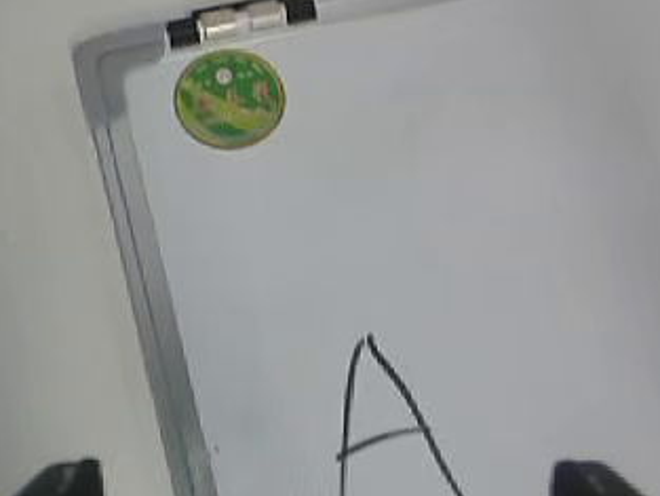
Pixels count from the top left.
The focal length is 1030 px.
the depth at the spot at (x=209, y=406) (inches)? 18.1 in.
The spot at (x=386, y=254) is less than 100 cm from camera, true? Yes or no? Yes.
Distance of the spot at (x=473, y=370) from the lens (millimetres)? 476 mm.
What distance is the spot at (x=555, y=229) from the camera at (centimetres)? 50.1 cm.
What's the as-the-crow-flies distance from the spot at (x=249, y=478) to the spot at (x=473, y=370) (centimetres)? 11.3 cm.
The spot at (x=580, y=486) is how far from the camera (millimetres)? 110 mm.
